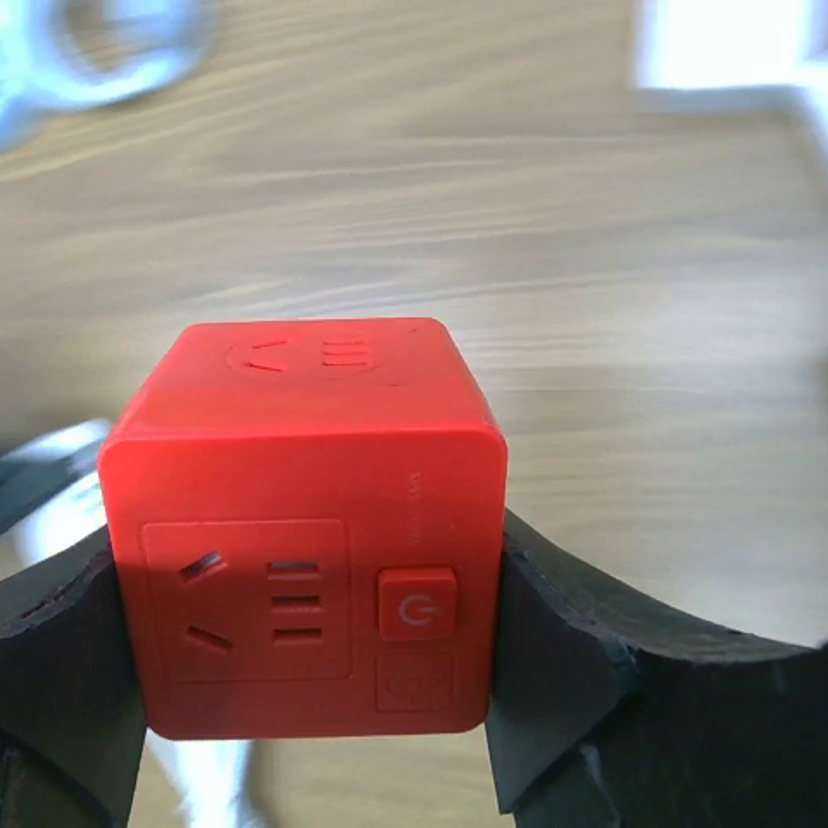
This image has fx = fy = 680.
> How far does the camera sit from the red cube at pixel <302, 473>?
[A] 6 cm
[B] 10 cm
[B]
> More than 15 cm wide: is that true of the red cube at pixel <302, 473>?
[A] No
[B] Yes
[A]
